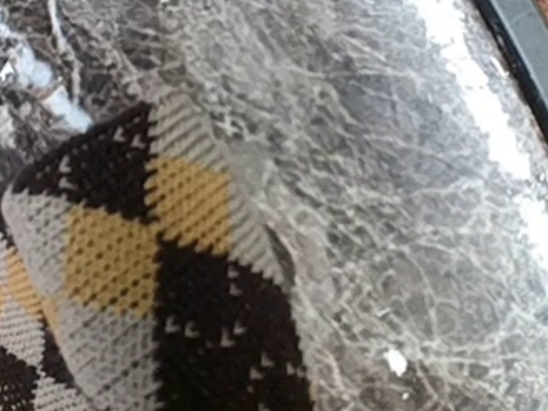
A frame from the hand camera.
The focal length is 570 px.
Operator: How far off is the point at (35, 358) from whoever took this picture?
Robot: It's 10.5 cm away.
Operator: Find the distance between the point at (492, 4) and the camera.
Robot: Around 9.6 cm.
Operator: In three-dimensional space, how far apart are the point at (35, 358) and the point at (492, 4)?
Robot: 11.1 cm or so.
